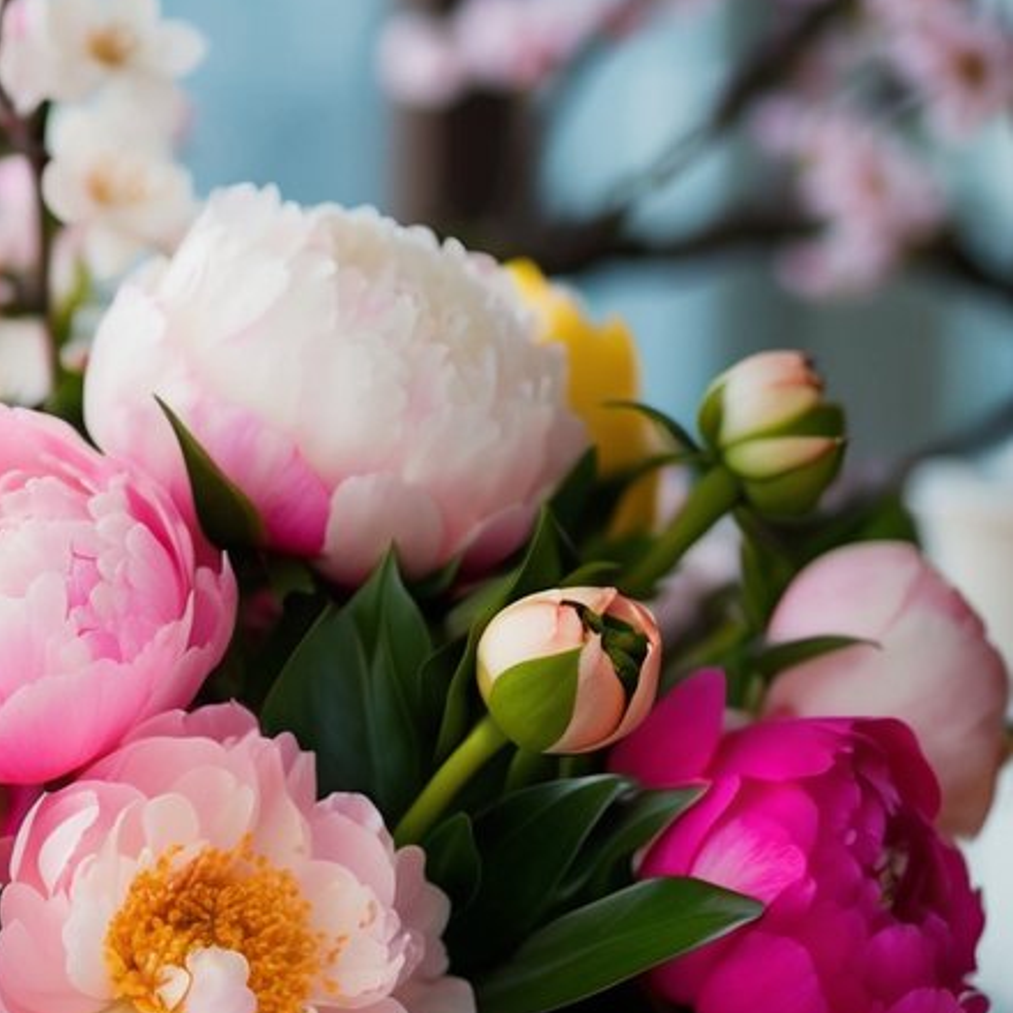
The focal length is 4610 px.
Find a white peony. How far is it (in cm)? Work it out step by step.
Pixel: (337, 385)
Edges: (113, 300), (567, 468)
Apparent size = √((567 − 113)² + (468 − 300)²) = 484 px
True size ≈ 10.0 cm
Depth = focal length × true size / apparent size = 4610 × 10.0 / 484 = 95.2 cm
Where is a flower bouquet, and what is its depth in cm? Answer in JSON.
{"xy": [61, 880], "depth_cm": 88.4}
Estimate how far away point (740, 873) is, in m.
0.93
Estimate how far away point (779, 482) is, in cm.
101.5
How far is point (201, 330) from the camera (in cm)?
95.6
